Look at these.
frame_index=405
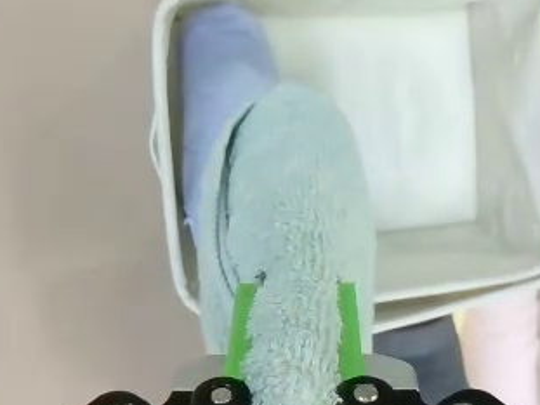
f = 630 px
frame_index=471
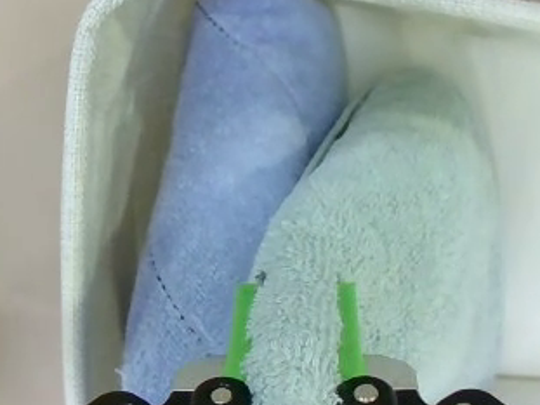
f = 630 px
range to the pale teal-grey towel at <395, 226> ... 6.7 inches
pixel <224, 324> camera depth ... 8.2 inches
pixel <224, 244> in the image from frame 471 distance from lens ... 8.7 inches
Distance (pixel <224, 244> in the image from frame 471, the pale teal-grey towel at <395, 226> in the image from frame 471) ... 2.8 inches
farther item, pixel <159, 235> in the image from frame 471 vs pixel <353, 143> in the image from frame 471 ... Pixel <159, 235> in the image from frame 471
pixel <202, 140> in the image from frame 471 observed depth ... 9.3 inches
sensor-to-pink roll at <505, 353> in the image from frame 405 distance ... 20.0 inches
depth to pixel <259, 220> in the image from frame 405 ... 6.3 inches
